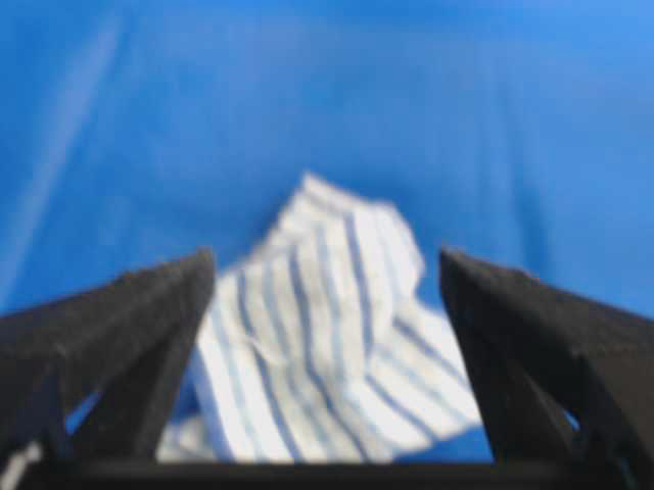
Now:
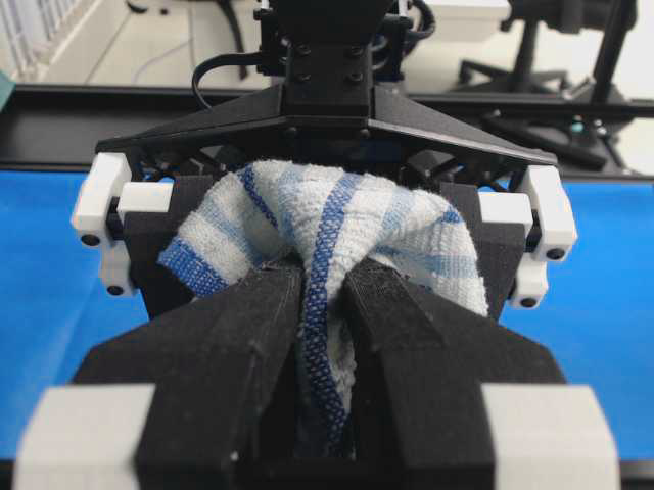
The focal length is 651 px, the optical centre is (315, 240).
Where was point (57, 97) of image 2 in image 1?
out of view
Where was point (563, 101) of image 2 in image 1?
out of view
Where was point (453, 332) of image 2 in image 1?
on the gripper
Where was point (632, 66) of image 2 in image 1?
out of view
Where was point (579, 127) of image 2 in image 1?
out of view
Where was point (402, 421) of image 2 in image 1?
on the gripper
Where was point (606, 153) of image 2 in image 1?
out of view
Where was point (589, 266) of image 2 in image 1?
out of view
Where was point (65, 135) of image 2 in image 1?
out of view
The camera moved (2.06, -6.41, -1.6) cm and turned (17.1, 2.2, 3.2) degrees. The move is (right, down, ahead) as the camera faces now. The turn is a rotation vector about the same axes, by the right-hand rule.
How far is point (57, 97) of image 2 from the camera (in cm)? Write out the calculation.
In image 1: out of view, so can't triangulate
Estimated depth ≈ 77.1 cm
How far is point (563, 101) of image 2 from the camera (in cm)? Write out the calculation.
In image 1: out of view, so can't triangulate
Estimated depth ≈ 77.3 cm
